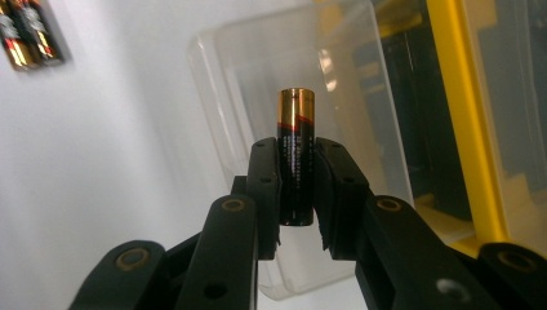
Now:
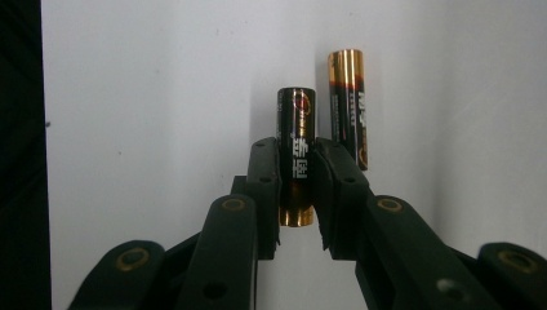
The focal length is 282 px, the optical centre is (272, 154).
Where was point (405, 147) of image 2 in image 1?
[101, 38]
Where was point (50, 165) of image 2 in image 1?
out of view
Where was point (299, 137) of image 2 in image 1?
moved
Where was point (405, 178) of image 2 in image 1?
[109, 58]
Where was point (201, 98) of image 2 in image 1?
out of view
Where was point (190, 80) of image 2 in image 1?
out of view
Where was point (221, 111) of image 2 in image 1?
out of view
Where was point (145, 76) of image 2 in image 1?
out of view
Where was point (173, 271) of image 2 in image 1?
on the gripper
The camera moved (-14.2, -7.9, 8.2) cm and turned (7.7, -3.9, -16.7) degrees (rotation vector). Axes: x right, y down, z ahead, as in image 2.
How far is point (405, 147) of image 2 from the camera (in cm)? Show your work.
Same point in image 1: (101, 38)
Lens distortion: small
With the camera's turn undone = (101, 38) rotated by (-7.7, 3.9, 16.7) degrees = (165, 46)
Parallax in x = 165 − 405 = -240 px
Pixels from centre = 165 − 272 = -107 px
Depth = (focal length × move right − pixels from centre × move ahead) ÷ parallax = (282 × (-14.2) − (-107) × 8.2) ÷ (-240) = (-4004.4 − (-877.4)) ÷ (-240) = -3127 ÷ (-240) = 13.0 cm
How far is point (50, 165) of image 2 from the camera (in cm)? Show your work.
Same point in image 1: out of view, so can't triangulate
Estimated depth ≈ 11.6 cm
